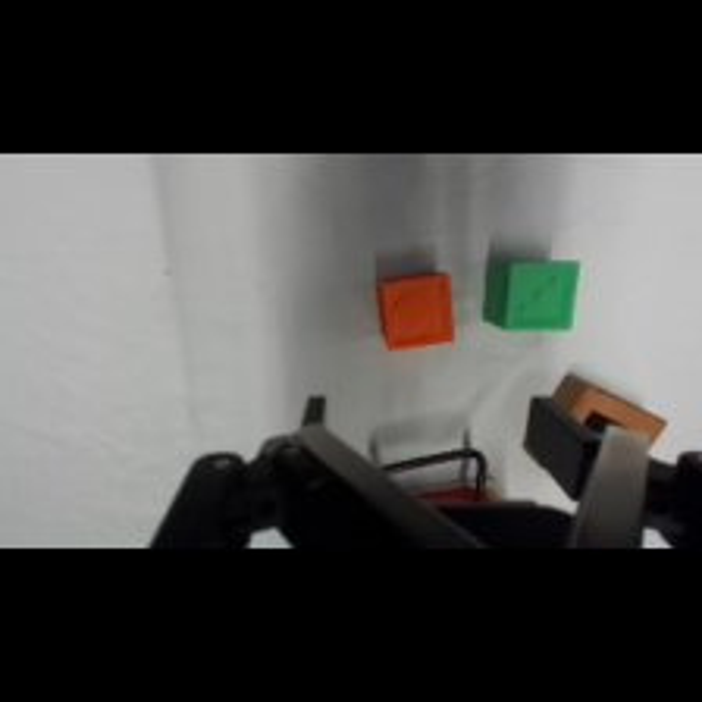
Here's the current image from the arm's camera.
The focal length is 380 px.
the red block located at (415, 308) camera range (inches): 12.0
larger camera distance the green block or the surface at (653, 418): surface at (653, 418)
